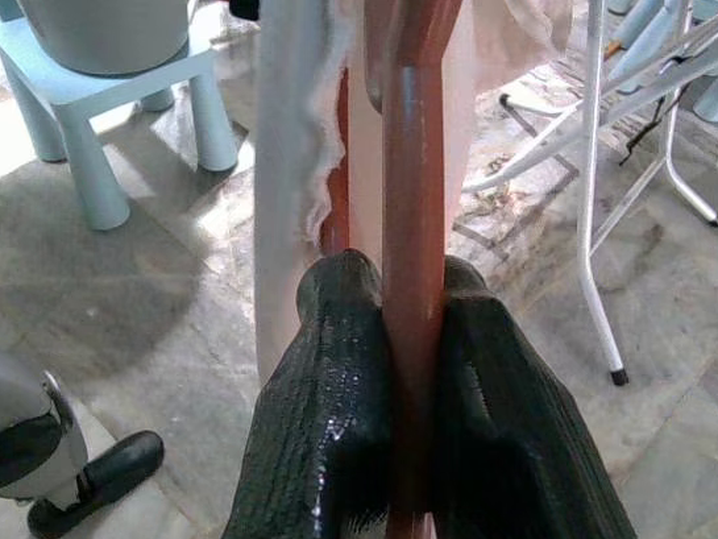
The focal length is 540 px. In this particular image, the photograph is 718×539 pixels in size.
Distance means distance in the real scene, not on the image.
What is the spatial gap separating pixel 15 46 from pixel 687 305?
129.2cm

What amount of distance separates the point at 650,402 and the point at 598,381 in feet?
0.300

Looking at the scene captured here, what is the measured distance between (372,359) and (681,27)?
1.139 metres

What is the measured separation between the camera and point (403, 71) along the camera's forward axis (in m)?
0.067

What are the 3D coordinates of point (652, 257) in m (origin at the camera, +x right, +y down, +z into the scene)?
(0.610, -0.025, 1.117)

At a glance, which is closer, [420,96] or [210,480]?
[420,96]

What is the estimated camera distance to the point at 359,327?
0.215ft

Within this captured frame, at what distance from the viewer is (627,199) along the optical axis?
1015mm

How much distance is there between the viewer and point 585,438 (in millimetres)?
61

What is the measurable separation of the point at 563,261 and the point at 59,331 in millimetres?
932

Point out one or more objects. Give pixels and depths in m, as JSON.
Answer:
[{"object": "bar", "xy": [411, 189], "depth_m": 0.066}]

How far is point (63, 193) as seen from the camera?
102.6 cm

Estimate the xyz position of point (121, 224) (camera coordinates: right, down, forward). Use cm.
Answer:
(-44.2, -8.3, 99.3)

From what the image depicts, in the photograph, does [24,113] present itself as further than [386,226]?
Yes

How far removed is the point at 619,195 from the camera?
1.209 meters

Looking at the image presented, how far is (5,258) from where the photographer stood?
3.052 feet

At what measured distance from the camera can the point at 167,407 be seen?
822 millimetres
